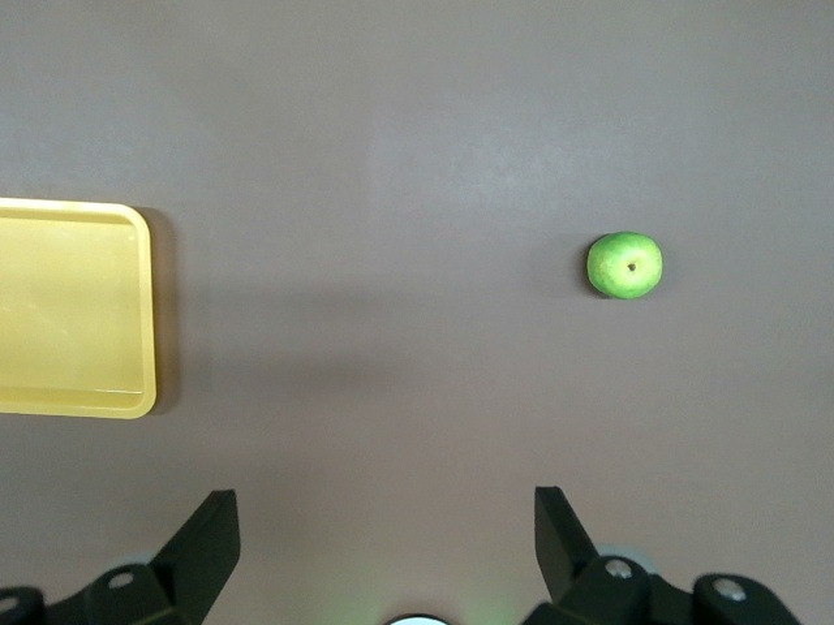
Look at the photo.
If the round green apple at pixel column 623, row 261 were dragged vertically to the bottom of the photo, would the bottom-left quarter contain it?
no

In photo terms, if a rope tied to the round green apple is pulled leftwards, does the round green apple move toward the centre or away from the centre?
toward the centre

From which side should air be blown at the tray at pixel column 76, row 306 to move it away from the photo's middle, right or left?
right

